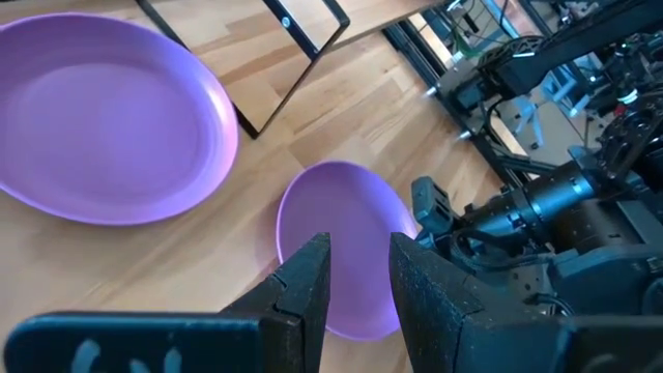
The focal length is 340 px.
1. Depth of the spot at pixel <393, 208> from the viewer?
It's roughly 43.2 centimeters from the lens.
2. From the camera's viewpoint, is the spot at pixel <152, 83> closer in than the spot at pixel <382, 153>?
Yes
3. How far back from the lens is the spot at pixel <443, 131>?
Depth: 62.3 centimeters.
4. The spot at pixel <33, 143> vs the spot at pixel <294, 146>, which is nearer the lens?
Looks like the spot at pixel <33, 143>.
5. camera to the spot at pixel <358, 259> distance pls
Its depth is about 38.9 centimeters.
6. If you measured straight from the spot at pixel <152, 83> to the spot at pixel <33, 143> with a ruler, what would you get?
That's roughly 11.3 centimeters.
